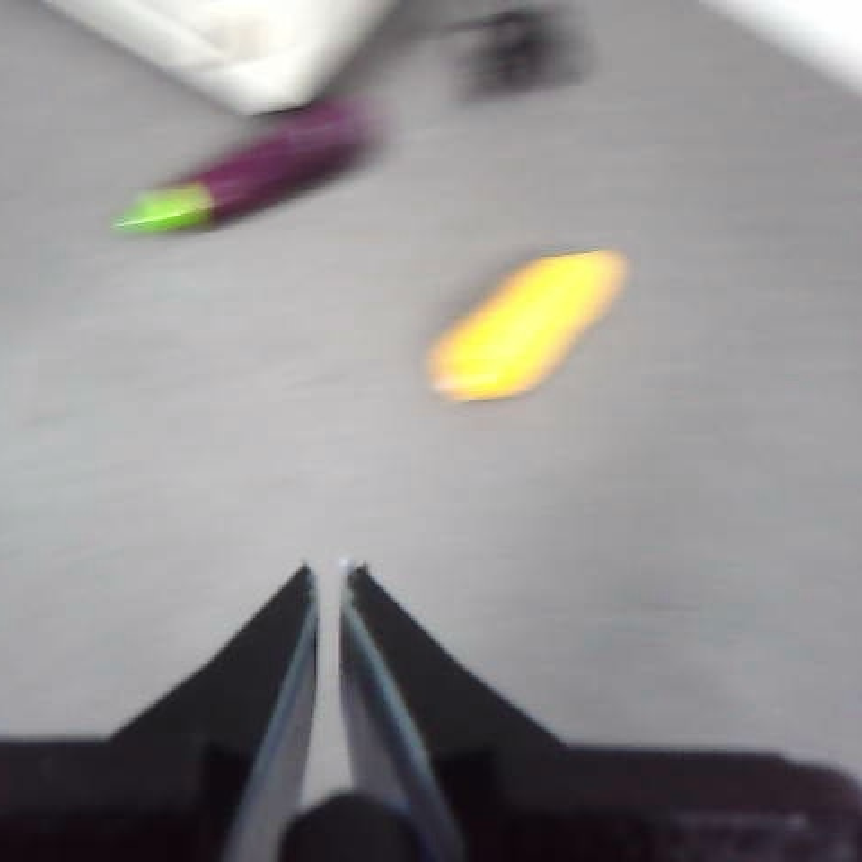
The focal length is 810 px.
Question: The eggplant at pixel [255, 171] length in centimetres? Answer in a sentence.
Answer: Taking its longest dimension, the eggplant at pixel [255, 171] measures about 15.6 cm.

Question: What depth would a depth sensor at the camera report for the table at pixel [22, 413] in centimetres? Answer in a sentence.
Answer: The table at pixel [22, 413] has a depth from the camera of 43.8 cm.

